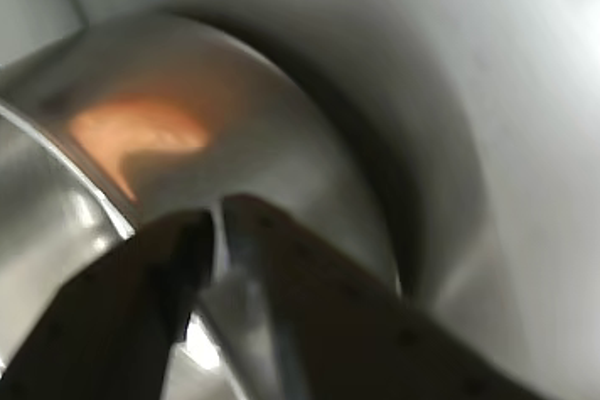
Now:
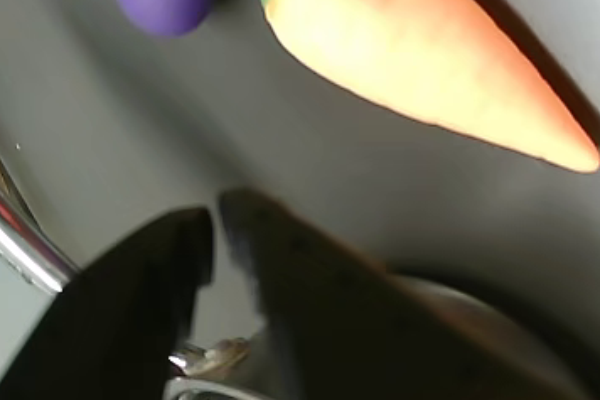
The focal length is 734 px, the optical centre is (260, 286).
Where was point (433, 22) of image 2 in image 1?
out of view
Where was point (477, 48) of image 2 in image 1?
out of view
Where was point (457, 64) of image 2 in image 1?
out of view
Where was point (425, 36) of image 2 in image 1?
out of view
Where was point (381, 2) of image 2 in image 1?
out of view
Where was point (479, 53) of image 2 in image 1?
out of view
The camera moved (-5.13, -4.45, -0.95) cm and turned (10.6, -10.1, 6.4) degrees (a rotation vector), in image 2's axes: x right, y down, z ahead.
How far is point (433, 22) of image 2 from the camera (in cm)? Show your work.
Same point in image 1: out of view, so can't triangulate
Depth by eye ~ 19.6 cm
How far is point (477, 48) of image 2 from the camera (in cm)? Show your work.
Same point in image 1: out of view, so can't triangulate
Depth by eye ~ 19.6 cm
